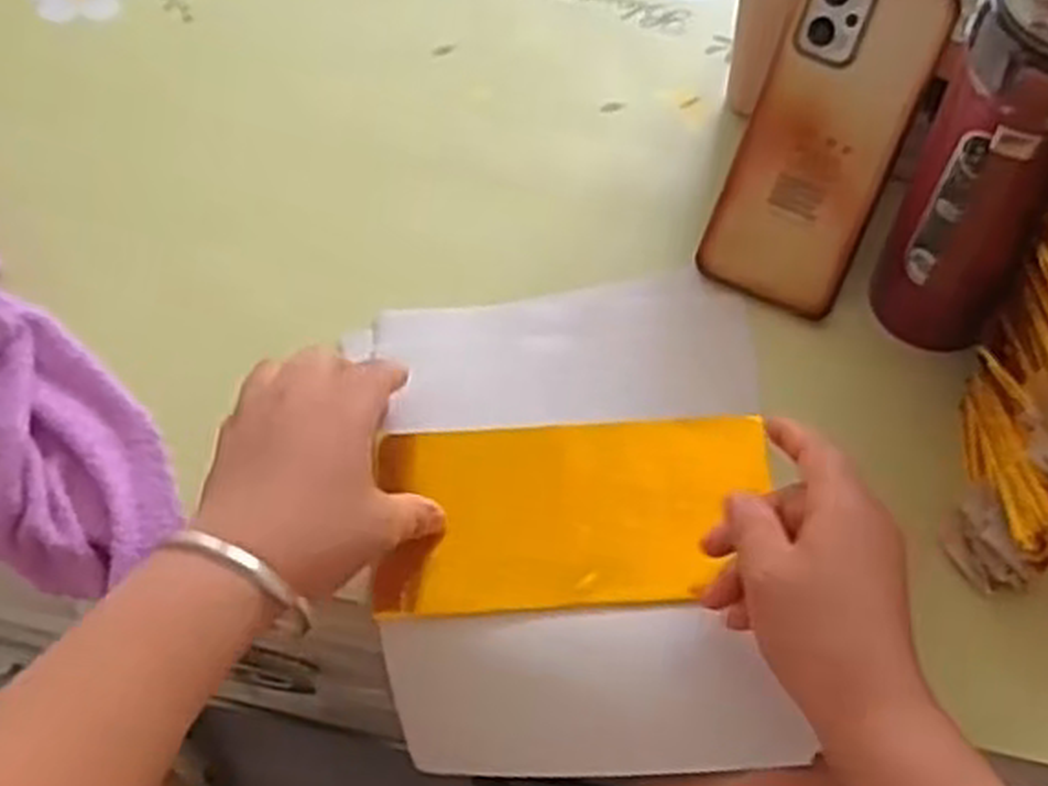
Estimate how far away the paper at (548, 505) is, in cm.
53.9
